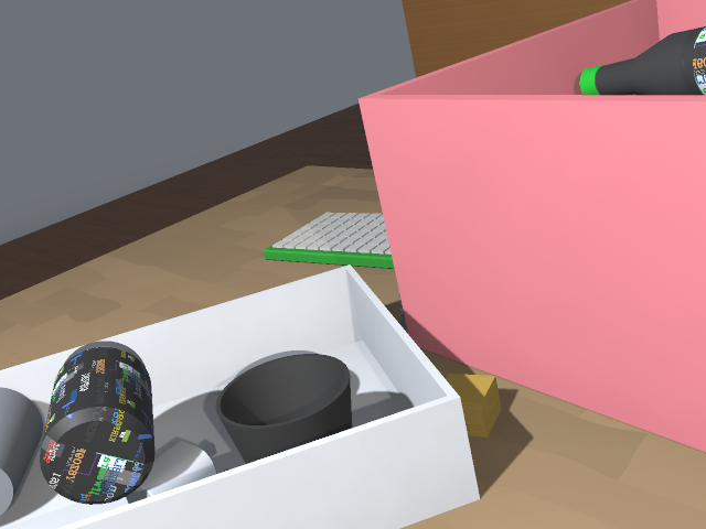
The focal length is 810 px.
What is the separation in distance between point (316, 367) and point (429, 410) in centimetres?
11.3

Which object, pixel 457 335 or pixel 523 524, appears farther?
pixel 457 335

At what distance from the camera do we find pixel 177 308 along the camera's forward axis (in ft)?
3.01

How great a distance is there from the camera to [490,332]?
2.020ft

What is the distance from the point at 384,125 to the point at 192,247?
562 millimetres

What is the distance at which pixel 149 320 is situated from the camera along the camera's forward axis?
0.90 metres

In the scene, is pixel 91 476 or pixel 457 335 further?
pixel 457 335

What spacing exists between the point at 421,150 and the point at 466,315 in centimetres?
13.5

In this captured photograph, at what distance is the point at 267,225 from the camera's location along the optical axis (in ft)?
3.73

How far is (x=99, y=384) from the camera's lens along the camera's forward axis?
51.6 centimetres

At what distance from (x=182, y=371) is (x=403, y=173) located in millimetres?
259

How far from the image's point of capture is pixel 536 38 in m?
0.73

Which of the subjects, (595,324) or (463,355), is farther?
(463,355)

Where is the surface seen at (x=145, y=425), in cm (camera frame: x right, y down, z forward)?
(-12.8, 10.0, 49.8)

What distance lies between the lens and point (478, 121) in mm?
538

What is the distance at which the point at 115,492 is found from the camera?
499 millimetres

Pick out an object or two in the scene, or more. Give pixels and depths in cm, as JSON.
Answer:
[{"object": "jar", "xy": [99, 425], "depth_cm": 48.4}]

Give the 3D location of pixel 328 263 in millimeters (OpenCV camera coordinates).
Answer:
(-29, -1, 940)
